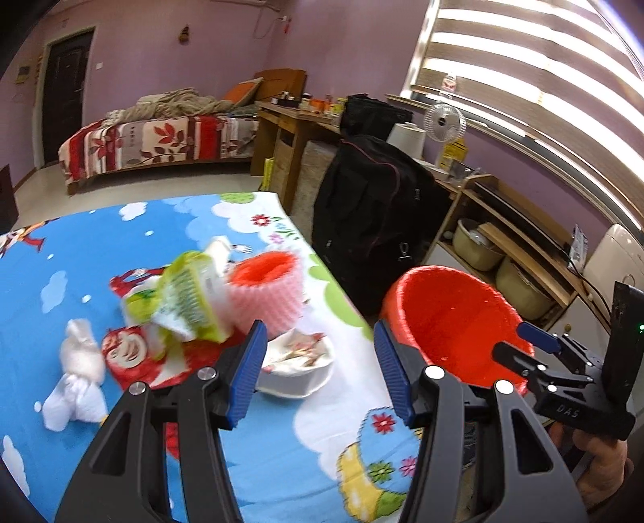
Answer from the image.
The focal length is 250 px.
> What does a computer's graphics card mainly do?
Renders images for display
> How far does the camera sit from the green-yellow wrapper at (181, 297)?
Approx. 18.8 cm
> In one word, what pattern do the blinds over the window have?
Stripes
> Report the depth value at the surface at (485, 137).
Approx. 78.8 cm
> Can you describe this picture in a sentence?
A two-jawed gripper is held over a table with a blue cartoon-print cover and some wrappers and small items on it, in a purple-walled bedroom with a bed, a desk and a large window.
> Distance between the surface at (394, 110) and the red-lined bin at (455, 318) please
Approx. 90.7 cm
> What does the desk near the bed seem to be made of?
It seems to be made of wood.
